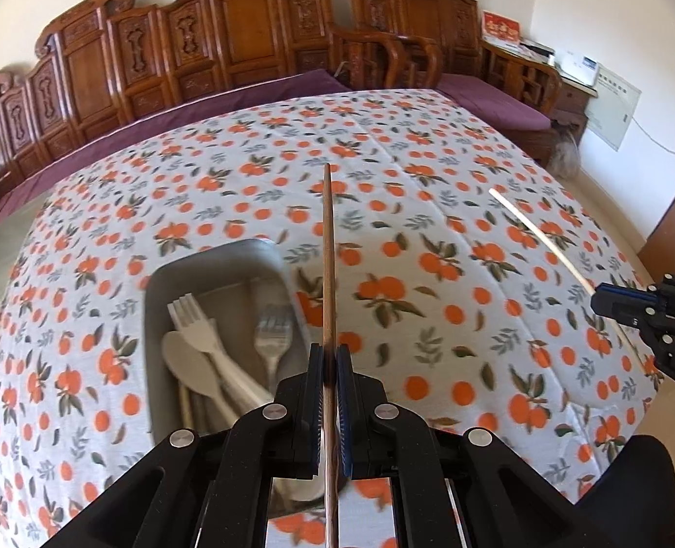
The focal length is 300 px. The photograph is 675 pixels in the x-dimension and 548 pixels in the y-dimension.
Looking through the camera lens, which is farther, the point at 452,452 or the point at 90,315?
the point at 90,315

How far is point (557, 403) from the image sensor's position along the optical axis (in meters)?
0.201

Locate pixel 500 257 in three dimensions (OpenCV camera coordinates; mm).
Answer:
(185, -20, 305)

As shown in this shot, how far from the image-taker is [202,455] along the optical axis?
6.3 cm

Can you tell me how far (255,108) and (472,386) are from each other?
2.059 ft

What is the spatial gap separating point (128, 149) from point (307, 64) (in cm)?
86.8

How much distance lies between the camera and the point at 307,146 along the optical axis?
1.441 ft

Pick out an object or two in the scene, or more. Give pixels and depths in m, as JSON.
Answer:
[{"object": "brown chopstick", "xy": [328, 259], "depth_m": 0.155}, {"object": "tray", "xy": [214, 264], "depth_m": 0.250}, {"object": "spoon", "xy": [189, 362], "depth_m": 0.208}]

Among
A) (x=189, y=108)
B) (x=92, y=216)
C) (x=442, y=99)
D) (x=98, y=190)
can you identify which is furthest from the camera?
(x=189, y=108)

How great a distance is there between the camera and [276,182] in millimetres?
382

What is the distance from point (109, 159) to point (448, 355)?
0.715 metres

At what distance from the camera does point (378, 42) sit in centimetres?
67.0

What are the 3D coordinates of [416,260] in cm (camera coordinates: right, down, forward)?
(8.1, -1.4, 30.0)

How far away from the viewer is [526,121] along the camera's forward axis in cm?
84.5

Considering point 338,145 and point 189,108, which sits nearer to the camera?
point 338,145

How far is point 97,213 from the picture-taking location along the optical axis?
363 mm

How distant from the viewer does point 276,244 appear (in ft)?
1.028

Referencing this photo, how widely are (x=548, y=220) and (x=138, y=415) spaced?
0.540 metres
